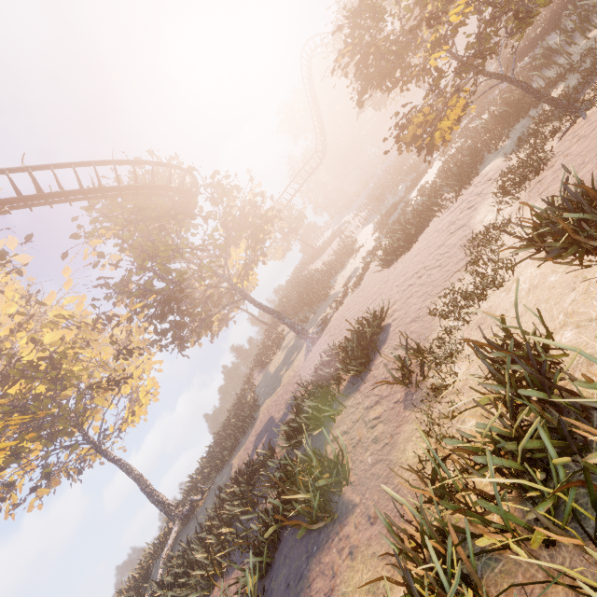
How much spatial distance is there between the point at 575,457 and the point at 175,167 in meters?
21.0

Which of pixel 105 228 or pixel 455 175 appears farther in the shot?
pixel 105 228

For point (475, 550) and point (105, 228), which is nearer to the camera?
point (475, 550)

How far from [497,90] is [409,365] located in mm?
24109

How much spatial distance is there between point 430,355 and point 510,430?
14.3 feet

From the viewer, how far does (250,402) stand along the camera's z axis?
26.8 metres

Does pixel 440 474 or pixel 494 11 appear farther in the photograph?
pixel 494 11

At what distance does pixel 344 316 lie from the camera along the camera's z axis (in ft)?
62.3

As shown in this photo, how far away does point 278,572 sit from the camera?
7.11 meters

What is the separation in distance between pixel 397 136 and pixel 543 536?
33.9 feet

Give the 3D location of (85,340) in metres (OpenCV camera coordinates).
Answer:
(-14.93, 2.91, 20.91)

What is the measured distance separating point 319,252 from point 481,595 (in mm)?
43086

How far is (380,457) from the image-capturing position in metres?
6.71

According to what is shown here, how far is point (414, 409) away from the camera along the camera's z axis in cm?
695

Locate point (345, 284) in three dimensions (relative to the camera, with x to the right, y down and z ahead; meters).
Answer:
(3.94, -1.13, 24.94)

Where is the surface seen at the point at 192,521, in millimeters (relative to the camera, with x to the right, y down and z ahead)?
(-6700, 14138, 18891)

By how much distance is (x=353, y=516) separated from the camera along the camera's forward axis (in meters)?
6.12

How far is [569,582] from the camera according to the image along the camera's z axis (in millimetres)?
2824

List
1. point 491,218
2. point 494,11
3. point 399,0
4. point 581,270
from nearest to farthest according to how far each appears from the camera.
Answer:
point 581,270, point 494,11, point 399,0, point 491,218

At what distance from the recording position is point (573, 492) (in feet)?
9.04

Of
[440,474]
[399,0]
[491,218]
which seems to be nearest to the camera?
[440,474]

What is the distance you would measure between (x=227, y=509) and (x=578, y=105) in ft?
63.7

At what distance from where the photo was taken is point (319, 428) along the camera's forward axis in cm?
973
